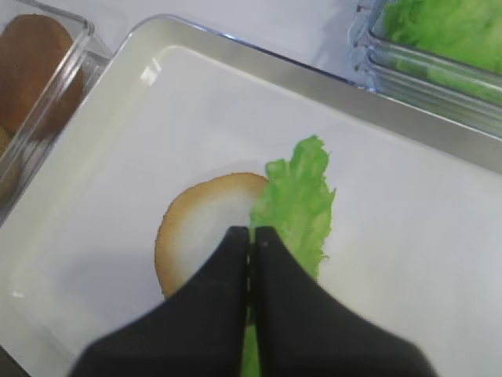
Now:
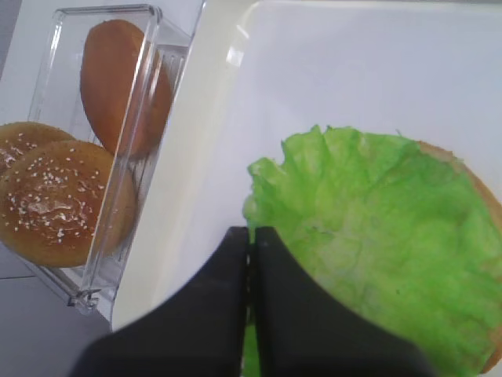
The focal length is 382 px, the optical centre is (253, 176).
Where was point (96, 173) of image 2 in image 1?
out of view
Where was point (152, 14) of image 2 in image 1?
[85, 26]
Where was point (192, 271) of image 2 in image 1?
[63, 248]
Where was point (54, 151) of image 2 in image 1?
out of view
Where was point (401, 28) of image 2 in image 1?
[269, 101]
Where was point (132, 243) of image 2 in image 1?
[11, 213]
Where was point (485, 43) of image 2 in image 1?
[313, 127]
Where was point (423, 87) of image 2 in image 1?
[273, 144]
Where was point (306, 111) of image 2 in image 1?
[193, 139]
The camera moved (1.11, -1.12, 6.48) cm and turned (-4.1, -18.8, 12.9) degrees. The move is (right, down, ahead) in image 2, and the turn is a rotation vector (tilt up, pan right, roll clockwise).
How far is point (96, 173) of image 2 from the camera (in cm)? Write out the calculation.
In image 1: out of view, so can't triangulate
Estimated depth ≈ 26.9 cm
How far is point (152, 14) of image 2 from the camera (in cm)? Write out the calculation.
In image 1: (85, 26)
Lens distortion: small
Corrected for the turn = (85, 26) rotated by (4.1, 18.8, -12.9) degrees = (187, 35)
Parallax in x = 187 − 152 = 35 px
Pixels from centre = 187 − 253 = -66 px
Depth = (focal length × move right − pixels from centre × move ahead) / parallax = (382 × 1.11 − (-66) × 6.48) / 35 = (424.02 − (-427.68)) / 35 = 851.7 / 35 = 24.3 cm
